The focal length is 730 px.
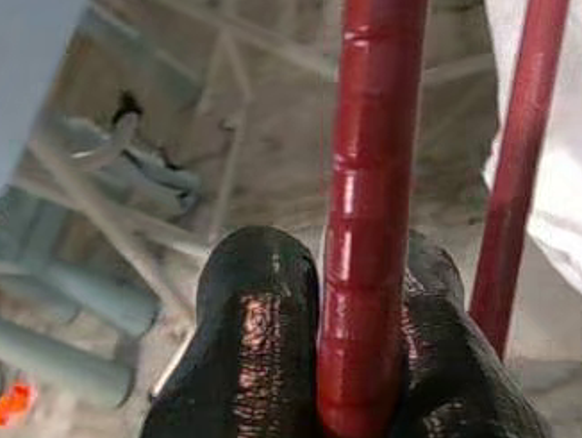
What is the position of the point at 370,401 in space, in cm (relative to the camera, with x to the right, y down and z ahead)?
(0.6, 1.5, 5.9)

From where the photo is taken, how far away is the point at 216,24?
981 millimetres

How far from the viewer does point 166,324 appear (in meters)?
1.25

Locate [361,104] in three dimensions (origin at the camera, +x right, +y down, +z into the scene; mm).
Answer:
(6, -9, 57)

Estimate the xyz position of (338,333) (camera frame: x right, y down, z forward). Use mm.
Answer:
(4, 9, 59)

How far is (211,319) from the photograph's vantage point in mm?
70

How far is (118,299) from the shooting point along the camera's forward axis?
123.2cm

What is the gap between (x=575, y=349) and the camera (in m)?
0.84

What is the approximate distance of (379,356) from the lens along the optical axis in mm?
59

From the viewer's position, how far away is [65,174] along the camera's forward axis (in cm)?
66.1

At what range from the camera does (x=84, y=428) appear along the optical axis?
1264 mm

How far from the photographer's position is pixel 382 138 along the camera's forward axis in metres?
0.06
